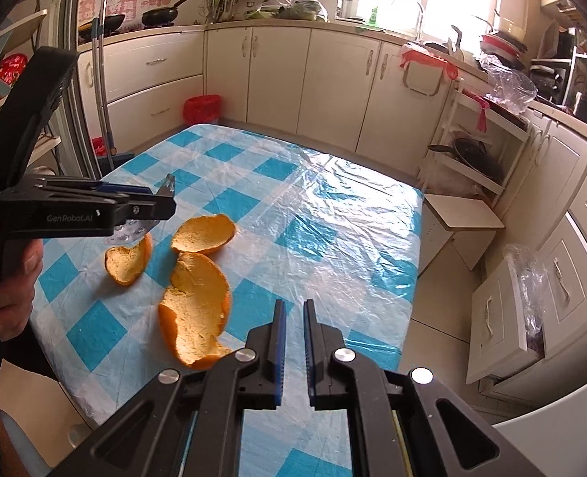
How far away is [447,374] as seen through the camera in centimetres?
55.1

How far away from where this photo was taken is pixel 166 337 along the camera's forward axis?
0.155m

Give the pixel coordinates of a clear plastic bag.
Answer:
[532,288]

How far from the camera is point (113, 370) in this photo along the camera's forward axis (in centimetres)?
14.2

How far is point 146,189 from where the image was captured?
0.188 m

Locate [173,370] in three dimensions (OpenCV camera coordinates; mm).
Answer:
(-40, 43, 66)

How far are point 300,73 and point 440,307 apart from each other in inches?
51.22

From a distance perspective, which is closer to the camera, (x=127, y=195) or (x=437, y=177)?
(x=127, y=195)

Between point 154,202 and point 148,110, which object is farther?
point 148,110

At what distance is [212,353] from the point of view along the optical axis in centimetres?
16.2

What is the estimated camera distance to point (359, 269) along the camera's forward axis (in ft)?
0.840

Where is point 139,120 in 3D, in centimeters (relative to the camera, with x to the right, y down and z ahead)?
(-89.0, -69.5, 111.0)

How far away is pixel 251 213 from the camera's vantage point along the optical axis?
0.303 meters

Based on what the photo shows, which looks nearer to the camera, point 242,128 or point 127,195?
point 127,195

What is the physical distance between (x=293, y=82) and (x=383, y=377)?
145.5 centimetres

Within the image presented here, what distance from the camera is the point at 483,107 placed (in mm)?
610

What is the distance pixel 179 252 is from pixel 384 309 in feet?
0.676

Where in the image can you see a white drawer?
(504, 320)

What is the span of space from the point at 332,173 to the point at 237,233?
7.80 inches
